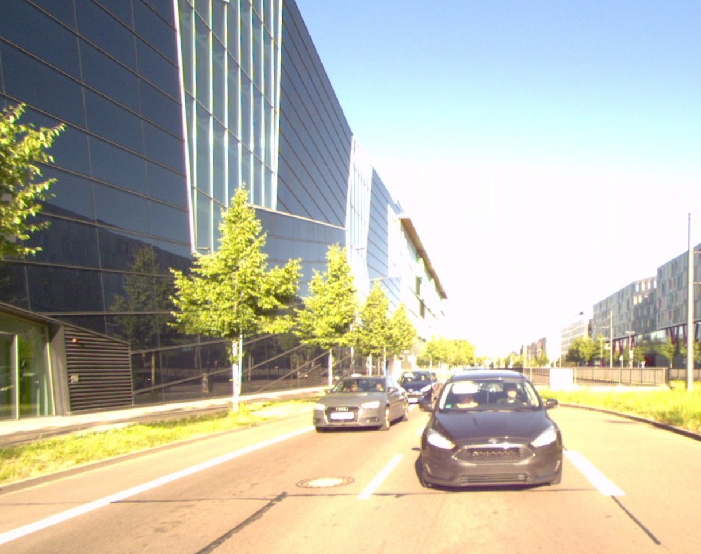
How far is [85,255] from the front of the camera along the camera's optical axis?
60.2 feet

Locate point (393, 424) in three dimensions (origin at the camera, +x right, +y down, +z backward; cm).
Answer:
(132, 434, -1515)

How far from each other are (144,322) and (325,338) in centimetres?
774

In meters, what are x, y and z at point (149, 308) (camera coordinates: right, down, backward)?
(-6.73, 1.34, -20.98)

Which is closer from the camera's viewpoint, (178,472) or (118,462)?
(178,472)

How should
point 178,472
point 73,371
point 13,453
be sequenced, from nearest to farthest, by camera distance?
point 178,472 < point 13,453 < point 73,371

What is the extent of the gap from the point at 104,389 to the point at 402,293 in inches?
2329

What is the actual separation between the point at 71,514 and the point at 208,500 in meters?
1.52

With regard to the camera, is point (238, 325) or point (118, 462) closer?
point (118, 462)

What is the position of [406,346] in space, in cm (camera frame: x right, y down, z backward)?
(515, 595, -4533)

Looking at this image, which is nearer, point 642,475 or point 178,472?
point 642,475

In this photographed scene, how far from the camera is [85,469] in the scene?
9600mm

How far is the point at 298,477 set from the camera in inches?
320

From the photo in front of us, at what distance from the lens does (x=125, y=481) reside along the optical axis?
8767 millimetres

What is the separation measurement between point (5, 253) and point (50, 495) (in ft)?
10.9

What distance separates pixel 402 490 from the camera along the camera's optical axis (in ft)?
22.3

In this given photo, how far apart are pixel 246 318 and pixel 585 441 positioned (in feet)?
35.3

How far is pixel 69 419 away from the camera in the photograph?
16.9m

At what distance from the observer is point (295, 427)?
15.7m

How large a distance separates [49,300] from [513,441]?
48.4 feet

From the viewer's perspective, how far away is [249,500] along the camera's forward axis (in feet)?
22.6

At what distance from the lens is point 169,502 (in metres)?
7.20

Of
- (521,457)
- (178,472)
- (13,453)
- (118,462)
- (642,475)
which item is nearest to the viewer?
(521,457)
